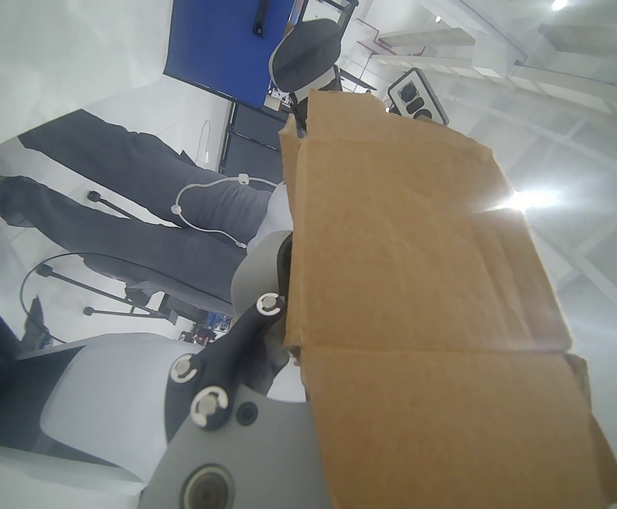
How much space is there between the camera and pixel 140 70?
0.35m

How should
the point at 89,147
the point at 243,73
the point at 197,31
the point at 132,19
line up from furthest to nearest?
the point at 89,147
the point at 243,73
the point at 197,31
the point at 132,19

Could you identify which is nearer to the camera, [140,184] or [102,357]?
[102,357]

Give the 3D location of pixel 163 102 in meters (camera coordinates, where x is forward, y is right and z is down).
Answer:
(1.699, -1.045, -1.159)

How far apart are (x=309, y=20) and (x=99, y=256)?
0.81 m

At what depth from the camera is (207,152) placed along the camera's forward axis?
10.247 feet

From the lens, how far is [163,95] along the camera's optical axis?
1672 millimetres

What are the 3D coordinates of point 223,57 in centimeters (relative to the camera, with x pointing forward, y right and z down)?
(48.5, -16.8, -43.1)

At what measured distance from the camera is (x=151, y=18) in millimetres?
322

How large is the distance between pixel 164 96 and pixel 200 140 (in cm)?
112.2

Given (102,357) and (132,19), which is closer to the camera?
(132,19)

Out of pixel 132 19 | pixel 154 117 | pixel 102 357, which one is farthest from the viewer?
pixel 154 117

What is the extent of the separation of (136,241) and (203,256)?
0.670ft

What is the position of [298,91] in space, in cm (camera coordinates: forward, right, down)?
(19.0, -0.2, -13.7)

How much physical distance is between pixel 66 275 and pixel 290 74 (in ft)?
5.00

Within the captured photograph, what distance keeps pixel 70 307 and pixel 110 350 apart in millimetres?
1353

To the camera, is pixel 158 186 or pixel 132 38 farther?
pixel 158 186

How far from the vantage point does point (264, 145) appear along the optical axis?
3749 mm

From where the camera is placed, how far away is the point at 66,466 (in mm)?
274

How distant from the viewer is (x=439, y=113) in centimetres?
22.7

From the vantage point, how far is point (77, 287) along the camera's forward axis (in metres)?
1.27

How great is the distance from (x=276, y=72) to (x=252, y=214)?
0.55 metres

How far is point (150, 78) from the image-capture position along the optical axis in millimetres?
383
